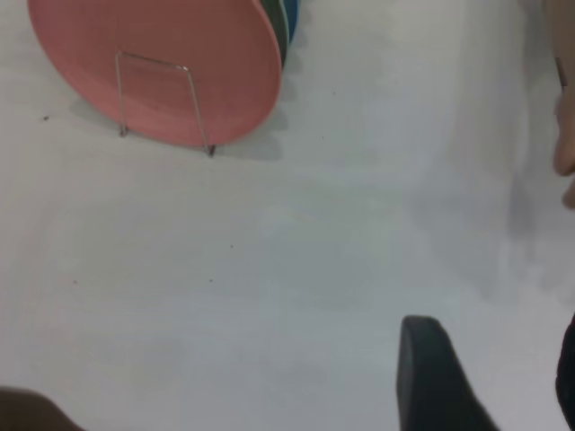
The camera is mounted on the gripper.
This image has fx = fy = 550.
(1) Tell me how far into the scene the surface at column 496, row 277 sits, measured from the camera. Roughly is fine. Don't use digits.
Solution: nineteen inches
(2) distance from the surface at column 52, row 94 to the surface at column 150, row 222? Roughly is fine. Don't use digits.
Solution: seven inches
(3) Does the surface at column 150, row 222 fall at a range of less than 10 inches from the camera?
Solution: nope
(4) I'm checking: the surface at column 275, row 59 further than 10 inches from the camera?
Solution: yep
(5) Tell me the distance from the camera to the surface at column 508, row 271. Roughly is fine. Don't use digits.
Solution: nineteen inches
(6) need distance the surface at column 275, row 59 to the surface at column 83, row 206
Roughly is fine. Don't use digits.
Solution: eight inches
